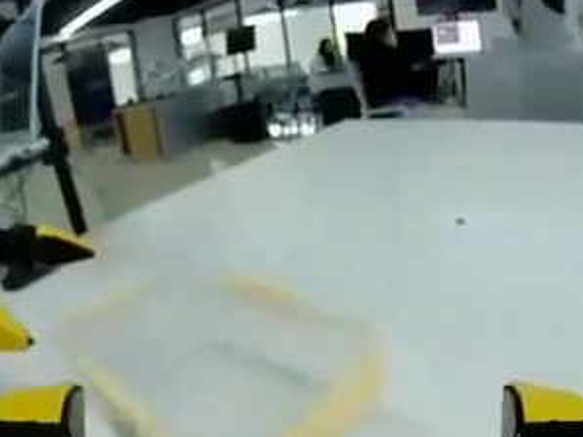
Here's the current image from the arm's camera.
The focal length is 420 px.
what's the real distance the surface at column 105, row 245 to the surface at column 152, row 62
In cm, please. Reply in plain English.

Measured in 3D, the distance from the surface at column 105, row 245 to the surface at column 152, row 62 is 543 cm.

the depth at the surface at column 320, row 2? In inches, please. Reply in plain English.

From where the picture was taken, the surface at column 320, row 2 is about 199 in away.

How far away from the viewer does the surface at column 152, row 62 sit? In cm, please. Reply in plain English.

The z-distance from the camera to the surface at column 152, row 62 is 526 cm.

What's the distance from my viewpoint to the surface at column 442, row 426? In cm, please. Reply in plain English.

The distance from the camera to the surface at column 442, row 426 is 21 cm.

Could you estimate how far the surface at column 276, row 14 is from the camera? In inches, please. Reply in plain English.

The z-distance from the camera to the surface at column 276, row 14 is 204 in.

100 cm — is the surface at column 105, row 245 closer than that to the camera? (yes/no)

Yes.

